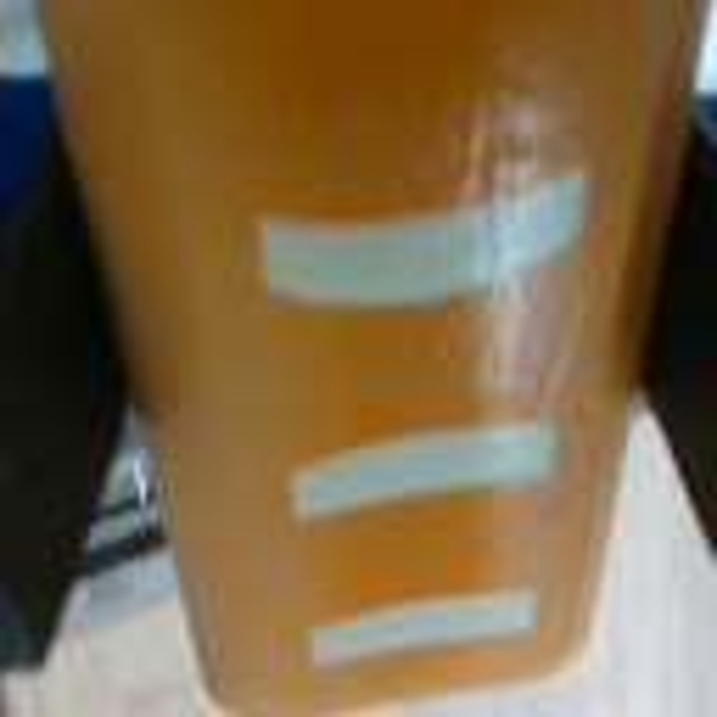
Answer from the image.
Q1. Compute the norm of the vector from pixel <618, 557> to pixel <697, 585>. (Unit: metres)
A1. approximately 0.049 metres

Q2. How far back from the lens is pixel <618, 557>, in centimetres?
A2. approximately 34.2 centimetres

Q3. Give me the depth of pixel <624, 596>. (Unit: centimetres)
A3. approximately 35.1 centimetres

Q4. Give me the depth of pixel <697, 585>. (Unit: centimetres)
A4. approximately 35.6 centimetres

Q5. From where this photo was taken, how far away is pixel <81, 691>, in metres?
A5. approximately 0.329 metres

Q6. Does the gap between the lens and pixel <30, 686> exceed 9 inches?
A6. yep

